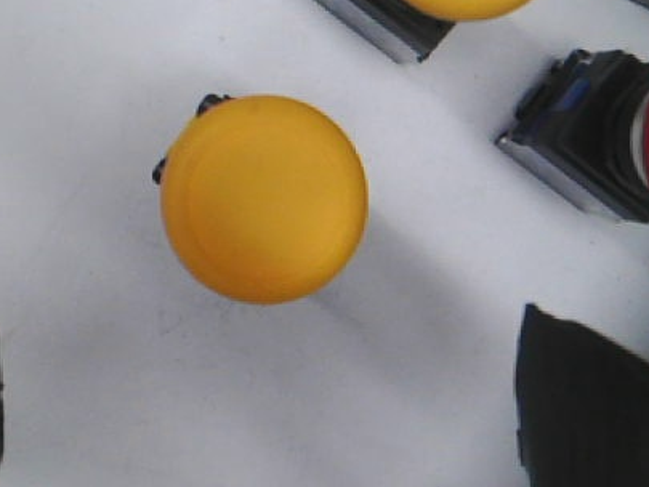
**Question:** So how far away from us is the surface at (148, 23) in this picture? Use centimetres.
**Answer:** Roughly 20.6 centimetres from the viewpoint.

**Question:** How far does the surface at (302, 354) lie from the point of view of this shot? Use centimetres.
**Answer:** Close to 22.3 centimetres.

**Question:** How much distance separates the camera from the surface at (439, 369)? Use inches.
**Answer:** 9.0 inches from the camera.

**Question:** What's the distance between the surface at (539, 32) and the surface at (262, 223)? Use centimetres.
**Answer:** I get 11.9 centimetres.

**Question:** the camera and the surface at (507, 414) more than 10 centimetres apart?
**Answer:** yes

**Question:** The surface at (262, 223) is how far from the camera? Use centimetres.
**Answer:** Looks like 14.1 centimetres.

